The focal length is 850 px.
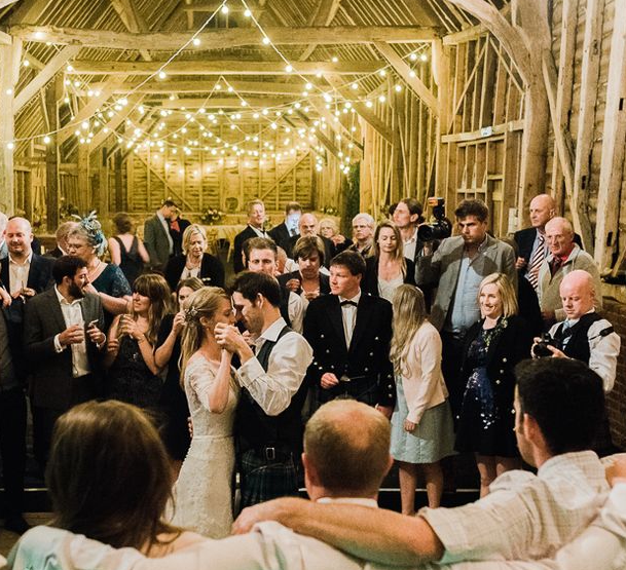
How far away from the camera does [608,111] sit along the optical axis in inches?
285

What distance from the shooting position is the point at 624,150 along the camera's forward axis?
7.22 m

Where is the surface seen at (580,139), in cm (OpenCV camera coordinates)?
(251, -137, 796)

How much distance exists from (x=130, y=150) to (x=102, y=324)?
24264mm

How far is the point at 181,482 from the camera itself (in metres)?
3.47

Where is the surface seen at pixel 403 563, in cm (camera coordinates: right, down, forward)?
(17, 51, 154)

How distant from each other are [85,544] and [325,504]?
45cm

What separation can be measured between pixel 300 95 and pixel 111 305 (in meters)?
16.2

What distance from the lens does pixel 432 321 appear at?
5.29m

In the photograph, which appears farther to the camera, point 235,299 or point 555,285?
point 555,285

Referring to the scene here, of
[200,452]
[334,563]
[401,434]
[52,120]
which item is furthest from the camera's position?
[52,120]

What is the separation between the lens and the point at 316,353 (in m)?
4.51

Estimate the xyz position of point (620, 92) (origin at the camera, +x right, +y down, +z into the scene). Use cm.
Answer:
(258, -162, 713)

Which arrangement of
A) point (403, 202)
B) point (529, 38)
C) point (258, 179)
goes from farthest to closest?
point (258, 179) > point (529, 38) > point (403, 202)

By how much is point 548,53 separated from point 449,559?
8.21 m

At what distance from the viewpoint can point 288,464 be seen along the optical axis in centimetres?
343

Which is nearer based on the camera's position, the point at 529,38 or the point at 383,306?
the point at 383,306

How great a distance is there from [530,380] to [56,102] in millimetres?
15258

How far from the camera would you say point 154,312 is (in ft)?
14.6

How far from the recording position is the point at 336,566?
1529 millimetres

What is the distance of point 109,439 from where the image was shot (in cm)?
164

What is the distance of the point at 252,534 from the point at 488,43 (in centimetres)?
1051

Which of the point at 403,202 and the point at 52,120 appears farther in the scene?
the point at 52,120
